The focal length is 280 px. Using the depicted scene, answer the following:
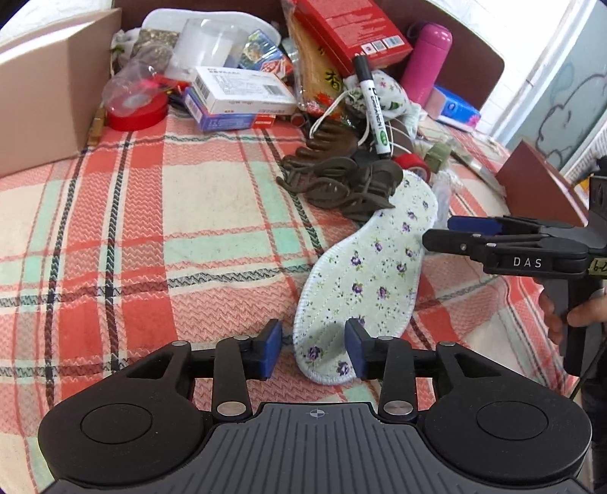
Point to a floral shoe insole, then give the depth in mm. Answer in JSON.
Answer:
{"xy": [364, 274], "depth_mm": 188}

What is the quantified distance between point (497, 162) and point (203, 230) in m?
0.645

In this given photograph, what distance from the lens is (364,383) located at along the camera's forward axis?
0.523 feet

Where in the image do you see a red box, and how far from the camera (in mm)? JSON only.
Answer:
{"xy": [353, 34], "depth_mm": 271}

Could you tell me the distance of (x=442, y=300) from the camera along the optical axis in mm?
226

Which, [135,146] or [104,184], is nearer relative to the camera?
[104,184]

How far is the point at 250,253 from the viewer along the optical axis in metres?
0.194

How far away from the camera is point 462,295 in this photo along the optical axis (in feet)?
0.781

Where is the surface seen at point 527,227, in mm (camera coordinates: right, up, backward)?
(203, 29, -215)

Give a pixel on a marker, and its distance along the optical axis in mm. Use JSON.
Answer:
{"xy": [373, 106], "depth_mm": 280}

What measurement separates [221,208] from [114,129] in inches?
6.76

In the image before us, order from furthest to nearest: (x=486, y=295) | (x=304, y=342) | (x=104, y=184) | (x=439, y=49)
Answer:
(x=439, y=49)
(x=486, y=295)
(x=104, y=184)
(x=304, y=342)

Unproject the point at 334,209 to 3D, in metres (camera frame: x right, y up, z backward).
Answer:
(0.017, 0.042, -0.246)

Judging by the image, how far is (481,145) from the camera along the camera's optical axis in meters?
0.553

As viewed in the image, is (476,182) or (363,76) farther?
(476,182)

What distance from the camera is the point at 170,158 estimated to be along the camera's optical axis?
0.728ft

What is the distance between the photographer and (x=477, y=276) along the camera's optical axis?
0.263 metres

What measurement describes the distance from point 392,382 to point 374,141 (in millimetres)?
289

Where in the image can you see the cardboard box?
(49, 87)

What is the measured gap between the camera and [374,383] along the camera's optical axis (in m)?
0.161

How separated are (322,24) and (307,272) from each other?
12.04 inches
